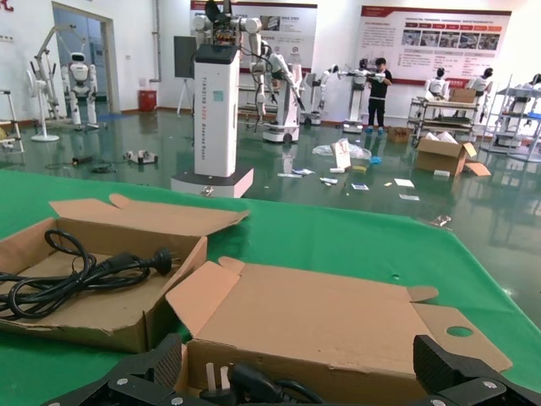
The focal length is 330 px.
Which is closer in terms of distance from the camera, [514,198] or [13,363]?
[13,363]

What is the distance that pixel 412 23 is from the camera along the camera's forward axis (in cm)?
601.9

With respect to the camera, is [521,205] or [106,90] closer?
[521,205]

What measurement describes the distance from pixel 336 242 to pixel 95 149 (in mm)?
4648

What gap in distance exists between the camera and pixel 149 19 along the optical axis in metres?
6.367

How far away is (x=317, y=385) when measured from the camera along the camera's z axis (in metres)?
0.277

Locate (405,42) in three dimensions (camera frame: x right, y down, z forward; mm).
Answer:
(2482, -3028, 6126)

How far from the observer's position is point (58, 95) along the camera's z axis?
5415mm

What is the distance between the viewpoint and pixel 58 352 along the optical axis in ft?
1.069

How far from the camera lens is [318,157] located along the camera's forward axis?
4.746m

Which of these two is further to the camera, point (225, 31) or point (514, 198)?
point (514, 198)

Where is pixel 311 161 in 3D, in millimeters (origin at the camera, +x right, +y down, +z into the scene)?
(537, -601, 4553)

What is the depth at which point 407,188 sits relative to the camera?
12.083ft

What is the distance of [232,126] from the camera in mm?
2609

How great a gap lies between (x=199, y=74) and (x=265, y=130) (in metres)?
3.275

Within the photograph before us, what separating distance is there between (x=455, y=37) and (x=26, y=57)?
7060mm

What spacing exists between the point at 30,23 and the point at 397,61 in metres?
6.069
